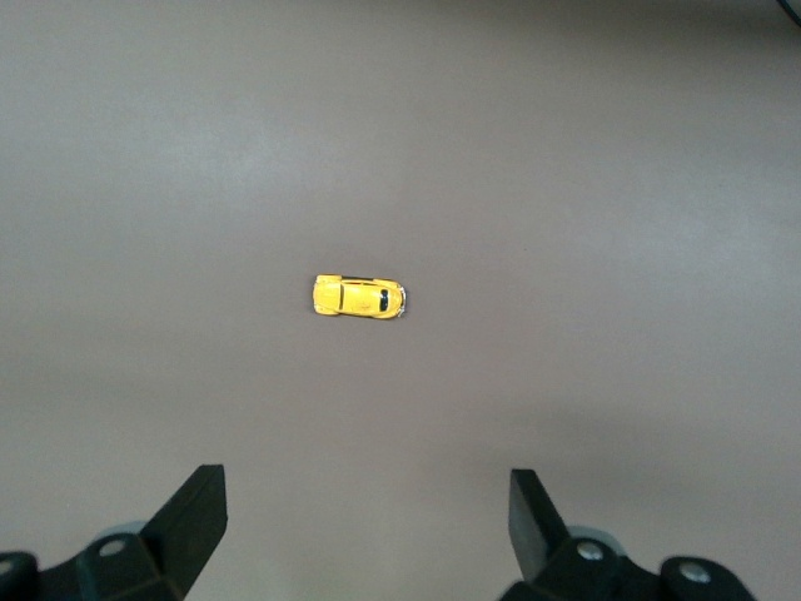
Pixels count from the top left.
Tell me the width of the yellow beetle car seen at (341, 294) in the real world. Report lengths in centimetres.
4.4 cm
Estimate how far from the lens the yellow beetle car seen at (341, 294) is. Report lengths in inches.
22.0 in
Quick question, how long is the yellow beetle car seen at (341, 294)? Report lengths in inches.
4.2 in
